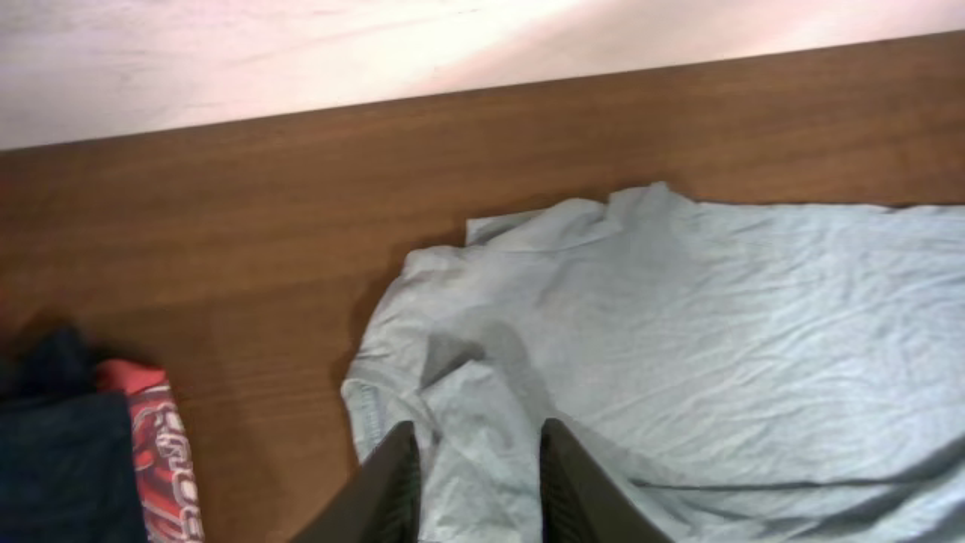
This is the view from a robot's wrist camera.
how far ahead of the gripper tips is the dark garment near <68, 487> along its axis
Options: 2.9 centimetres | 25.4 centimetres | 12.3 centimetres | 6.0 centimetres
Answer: 12.3 centimetres
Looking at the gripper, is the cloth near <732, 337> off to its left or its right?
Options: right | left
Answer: right
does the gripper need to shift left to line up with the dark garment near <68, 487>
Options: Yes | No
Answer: Yes
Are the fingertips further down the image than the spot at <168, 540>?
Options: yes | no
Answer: no
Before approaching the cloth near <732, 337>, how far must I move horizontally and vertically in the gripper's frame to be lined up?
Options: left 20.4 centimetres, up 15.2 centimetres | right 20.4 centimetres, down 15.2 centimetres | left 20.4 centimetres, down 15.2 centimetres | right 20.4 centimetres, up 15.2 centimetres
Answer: right 20.4 centimetres, down 15.2 centimetres
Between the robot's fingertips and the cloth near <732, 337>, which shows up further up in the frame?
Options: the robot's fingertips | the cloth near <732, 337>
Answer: the cloth near <732, 337>
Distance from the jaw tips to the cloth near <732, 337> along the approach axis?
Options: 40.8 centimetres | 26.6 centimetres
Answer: 26.6 centimetres
